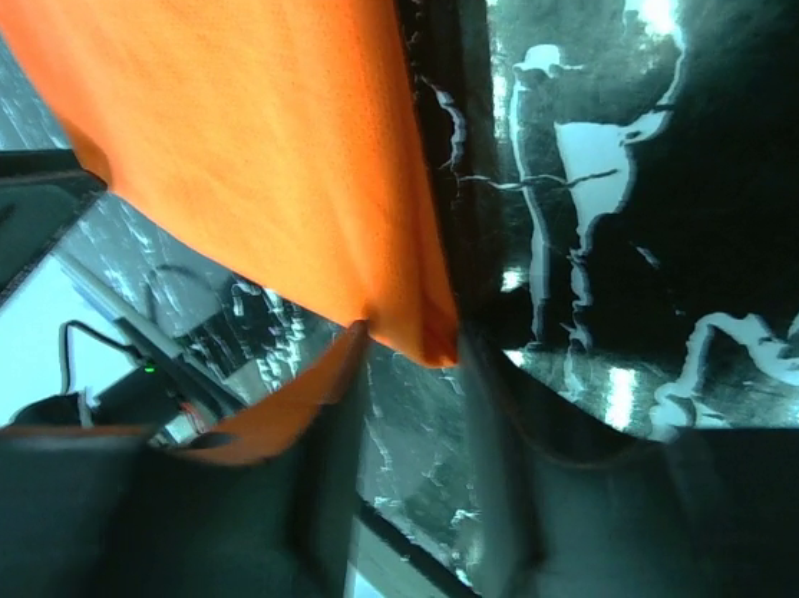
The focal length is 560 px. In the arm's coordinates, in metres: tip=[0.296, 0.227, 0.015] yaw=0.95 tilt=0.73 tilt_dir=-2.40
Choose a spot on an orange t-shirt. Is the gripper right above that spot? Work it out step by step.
Orange t-shirt: at (213, 52)
Going straight down, the gripper lands at: (415, 333)
Offset right in the picture ~ -0.055 m
Offset up in the picture ~ 0.064 m
Picture right, in the arm's axes = (cos(yaw), sin(yaw)) = (cos(0.95), sin(0.95)) = (0.582, 0.813)
Picture up, in the arm's axes = (-sin(yaw), cos(yaw)) = (-0.813, 0.582)
Move = offset right * picture right + offset up * picture up = -0.055 * (0.582, 0.813) + 0.064 * (-0.813, 0.582) = (-0.084, -0.007) m
Target = tip + move = (0.296, 0.227) + (-0.084, -0.007) = (0.212, 0.220) m
Distance to move = sqrt((-0.084)**2 + (-0.007)**2) = 0.084 m
Lined up (within 0.02 m)? 0.084 >= 0.02, so no
